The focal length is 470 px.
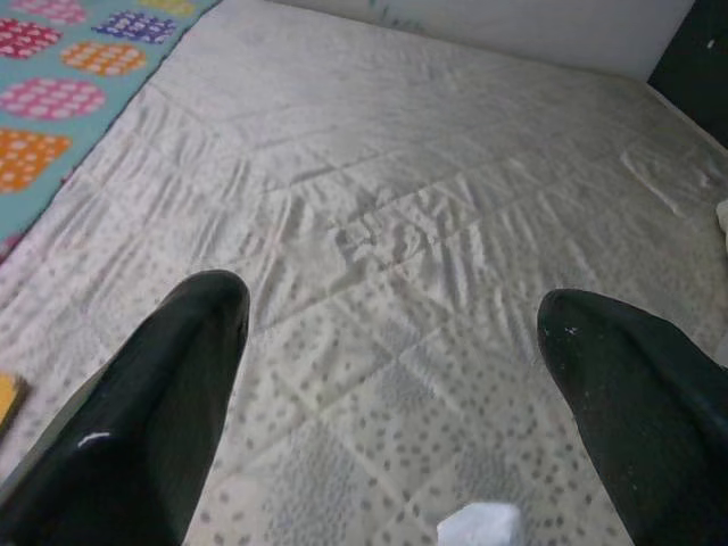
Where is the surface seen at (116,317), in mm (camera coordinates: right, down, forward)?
(-225, 37, 411)

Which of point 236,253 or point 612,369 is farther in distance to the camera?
point 236,253

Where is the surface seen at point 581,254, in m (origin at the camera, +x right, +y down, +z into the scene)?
(0.289, -0.030, 0.630)

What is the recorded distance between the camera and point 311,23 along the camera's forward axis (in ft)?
3.622

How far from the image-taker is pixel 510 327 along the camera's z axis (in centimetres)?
49.8

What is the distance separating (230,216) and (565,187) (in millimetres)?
544

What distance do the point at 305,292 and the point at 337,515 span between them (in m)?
0.216

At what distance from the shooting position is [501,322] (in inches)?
19.66

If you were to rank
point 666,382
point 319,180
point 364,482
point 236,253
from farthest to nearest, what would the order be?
1. point 319,180
2. point 236,253
3. point 364,482
4. point 666,382

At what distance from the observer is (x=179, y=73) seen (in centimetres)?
78.0

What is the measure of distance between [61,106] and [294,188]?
1.156 feet

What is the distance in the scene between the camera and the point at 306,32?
1.053 m

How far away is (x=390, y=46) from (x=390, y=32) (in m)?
0.111

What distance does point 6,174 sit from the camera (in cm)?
51.5

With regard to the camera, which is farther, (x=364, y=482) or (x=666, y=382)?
(x=364, y=482)

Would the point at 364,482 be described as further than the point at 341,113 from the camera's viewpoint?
No

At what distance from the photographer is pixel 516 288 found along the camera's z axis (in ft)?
1.793

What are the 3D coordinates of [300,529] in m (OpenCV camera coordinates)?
(-0.047, 0.173, 0.317)

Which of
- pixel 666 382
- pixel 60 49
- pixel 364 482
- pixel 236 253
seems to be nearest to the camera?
pixel 666 382

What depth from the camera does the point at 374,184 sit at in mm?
649

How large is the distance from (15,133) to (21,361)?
1.188 feet

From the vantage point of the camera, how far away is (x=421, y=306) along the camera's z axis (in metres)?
0.491

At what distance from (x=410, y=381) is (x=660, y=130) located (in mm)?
1008
